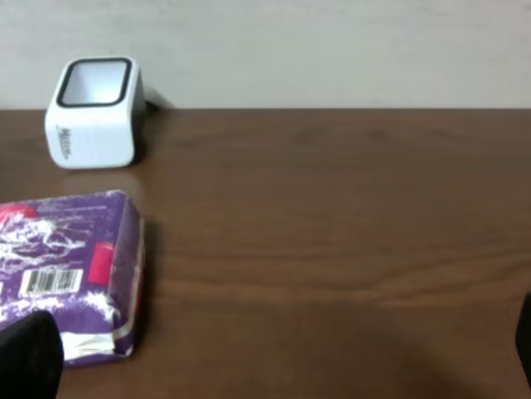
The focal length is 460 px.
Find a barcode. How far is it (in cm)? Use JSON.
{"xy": [48, 280], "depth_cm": 25.7}
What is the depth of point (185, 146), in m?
0.521
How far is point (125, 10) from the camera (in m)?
0.553
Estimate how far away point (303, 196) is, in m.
0.428
